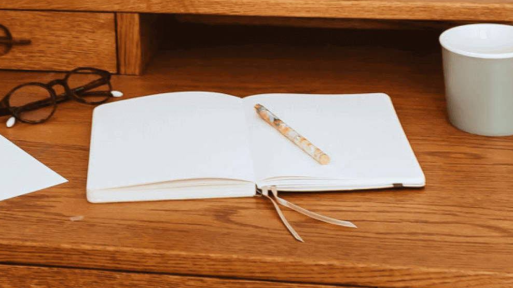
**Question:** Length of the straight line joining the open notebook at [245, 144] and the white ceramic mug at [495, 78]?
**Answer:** 0.23 meters.

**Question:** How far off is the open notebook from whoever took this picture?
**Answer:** 1.30 meters.

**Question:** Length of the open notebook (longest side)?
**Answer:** 0.27 meters.

